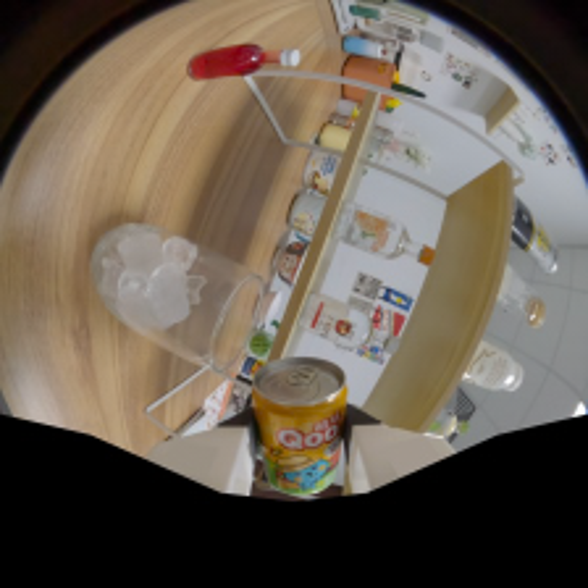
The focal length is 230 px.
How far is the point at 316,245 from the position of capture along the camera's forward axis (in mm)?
175

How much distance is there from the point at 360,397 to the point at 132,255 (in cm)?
235.2

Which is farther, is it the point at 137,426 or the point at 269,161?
the point at 269,161

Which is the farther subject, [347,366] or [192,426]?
[347,366]

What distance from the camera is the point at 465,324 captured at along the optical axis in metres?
0.178

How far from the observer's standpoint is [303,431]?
95 mm

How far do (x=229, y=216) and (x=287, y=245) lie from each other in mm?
333

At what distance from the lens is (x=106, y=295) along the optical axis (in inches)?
4.39

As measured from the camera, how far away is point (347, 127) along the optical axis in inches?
20.32

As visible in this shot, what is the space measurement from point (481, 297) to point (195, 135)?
1.056 ft

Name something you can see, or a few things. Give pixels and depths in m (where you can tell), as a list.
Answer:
- wooden table [119, 158]
- red bottle [237, 61]
- orange drink can [300, 423]: 0.094 m
- shelf [452, 303]: 0.221 m

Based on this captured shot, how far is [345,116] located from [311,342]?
6.059ft

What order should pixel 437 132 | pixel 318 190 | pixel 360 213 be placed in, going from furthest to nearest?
pixel 437 132, pixel 318 190, pixel 360 213

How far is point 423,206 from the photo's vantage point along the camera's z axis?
173.0 centimetres

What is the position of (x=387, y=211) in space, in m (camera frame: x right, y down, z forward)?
(0.817, -0.742, 1.805)

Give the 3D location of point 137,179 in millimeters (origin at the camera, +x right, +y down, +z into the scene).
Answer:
(-130, -97, 139)

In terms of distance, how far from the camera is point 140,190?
148 mm

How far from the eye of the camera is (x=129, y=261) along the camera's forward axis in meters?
0.107
